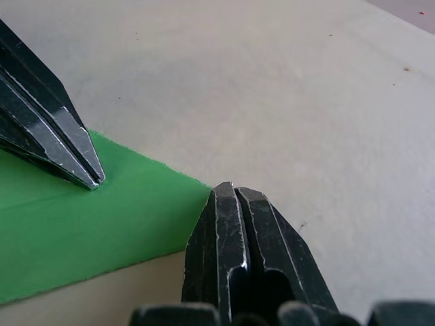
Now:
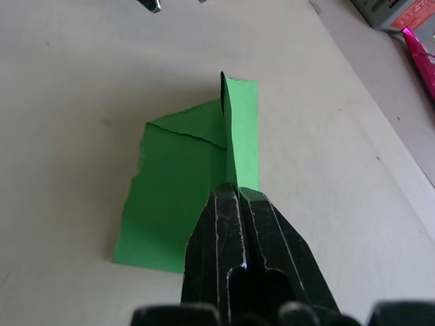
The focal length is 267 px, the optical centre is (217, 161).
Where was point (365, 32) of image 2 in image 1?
out of view
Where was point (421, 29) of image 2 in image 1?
out of view
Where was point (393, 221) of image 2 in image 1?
out of view
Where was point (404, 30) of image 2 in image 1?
out of view
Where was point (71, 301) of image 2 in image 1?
out of view
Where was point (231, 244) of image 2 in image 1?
on the gripper
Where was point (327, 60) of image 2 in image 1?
out of view
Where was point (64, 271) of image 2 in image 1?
out of view
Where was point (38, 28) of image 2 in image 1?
out of view
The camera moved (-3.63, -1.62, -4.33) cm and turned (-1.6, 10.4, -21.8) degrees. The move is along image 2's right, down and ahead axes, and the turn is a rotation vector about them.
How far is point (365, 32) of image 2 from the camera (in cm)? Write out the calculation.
In image 1: out of view, so can't triangulate
Depth by eye ≈ 34.7 cm
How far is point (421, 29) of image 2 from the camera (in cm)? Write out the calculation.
In image 1: out of view, so can't triangulate
Depth by eye ≈ 41.3 cm
